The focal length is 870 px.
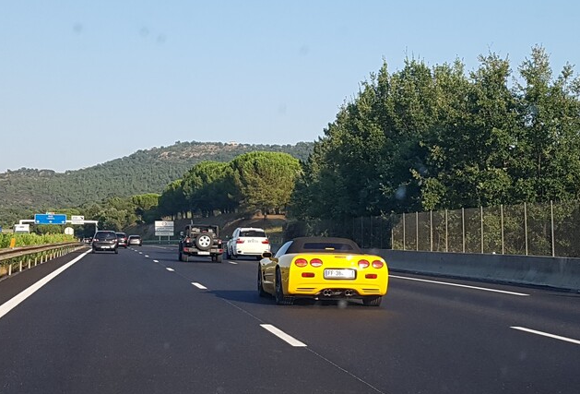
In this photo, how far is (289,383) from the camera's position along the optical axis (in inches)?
317

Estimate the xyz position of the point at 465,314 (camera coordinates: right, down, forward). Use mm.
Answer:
(3030, 2025, 14996)

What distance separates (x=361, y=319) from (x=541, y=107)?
92.6 feet

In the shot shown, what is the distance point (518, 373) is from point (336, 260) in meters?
7.02

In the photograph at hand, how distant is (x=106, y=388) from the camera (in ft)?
25.5

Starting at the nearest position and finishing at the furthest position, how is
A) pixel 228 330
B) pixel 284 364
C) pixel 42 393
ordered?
1. pixel 42 393
2. pixel 284 364
3. pixel 228 330

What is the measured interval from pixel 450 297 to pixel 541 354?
898cm

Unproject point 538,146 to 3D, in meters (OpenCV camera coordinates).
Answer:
(11.13, -2.28, 38.93)

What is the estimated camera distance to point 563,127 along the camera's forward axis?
38865mm

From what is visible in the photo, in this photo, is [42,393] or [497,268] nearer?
[42,393]

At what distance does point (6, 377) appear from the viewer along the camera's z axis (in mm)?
8346

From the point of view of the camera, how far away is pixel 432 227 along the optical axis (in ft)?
115

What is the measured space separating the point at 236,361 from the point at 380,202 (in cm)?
3829

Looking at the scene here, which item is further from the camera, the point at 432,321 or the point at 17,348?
the point at 432,321

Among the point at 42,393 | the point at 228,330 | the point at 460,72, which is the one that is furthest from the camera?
the point at 460,72

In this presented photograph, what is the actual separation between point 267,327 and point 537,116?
97.7 ft

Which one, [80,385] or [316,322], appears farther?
[316,322]

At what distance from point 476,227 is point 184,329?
20.4 m

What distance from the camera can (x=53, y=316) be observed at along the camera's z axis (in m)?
14.2

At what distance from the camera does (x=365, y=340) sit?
1119 centimetres

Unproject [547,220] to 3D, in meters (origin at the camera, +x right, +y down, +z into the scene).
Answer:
(7.91, 0.71, 26.67)

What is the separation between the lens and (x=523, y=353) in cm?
1007

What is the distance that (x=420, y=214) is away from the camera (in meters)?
36.7
